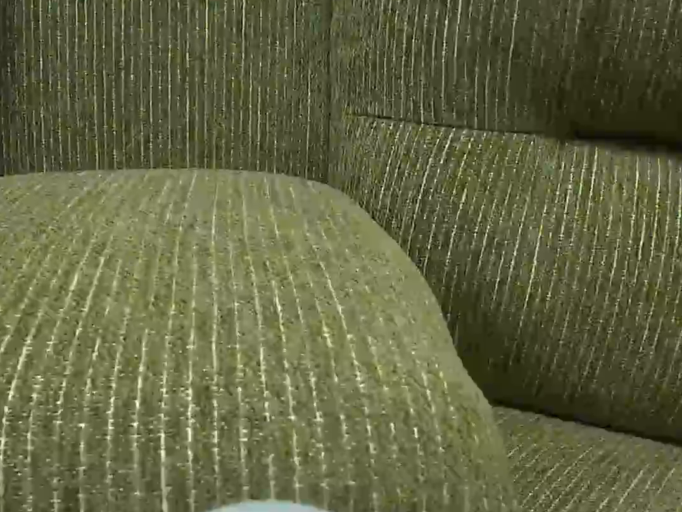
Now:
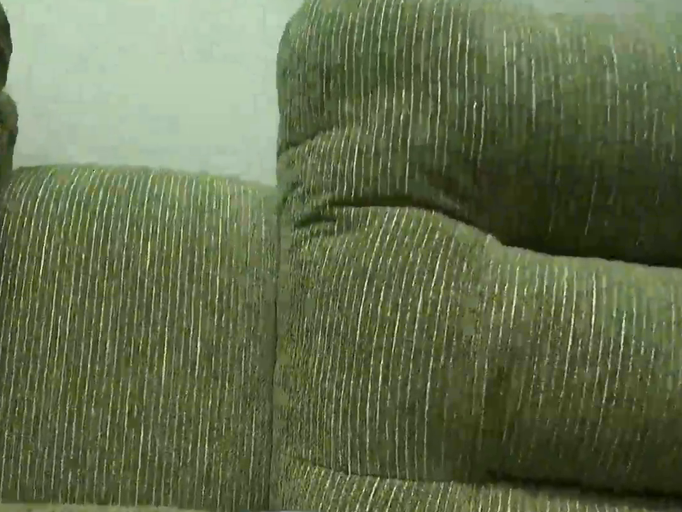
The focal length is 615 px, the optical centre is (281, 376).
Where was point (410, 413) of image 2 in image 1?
[492, 49]
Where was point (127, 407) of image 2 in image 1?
[169, 73]
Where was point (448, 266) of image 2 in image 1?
out of view
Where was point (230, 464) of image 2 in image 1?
[285, 135]
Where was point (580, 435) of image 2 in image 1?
[681, 79]
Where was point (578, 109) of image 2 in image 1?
out of view
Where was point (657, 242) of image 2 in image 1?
out of view
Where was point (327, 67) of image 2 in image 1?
out of view
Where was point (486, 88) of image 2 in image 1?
out of view
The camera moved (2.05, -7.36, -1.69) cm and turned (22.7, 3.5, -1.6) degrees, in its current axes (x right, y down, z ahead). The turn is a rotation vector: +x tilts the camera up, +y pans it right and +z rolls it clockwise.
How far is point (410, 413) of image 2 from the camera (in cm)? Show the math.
Same point in image 1: (492, 49)
Lens distortion: too large to triangulate
Depth by eye ≈ 48.0 cm
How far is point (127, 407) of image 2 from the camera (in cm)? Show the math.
Same point in image 1: (169, 73)
Lens distortion: too large to triangulate
Depth by eye ≈ 56.8 cm
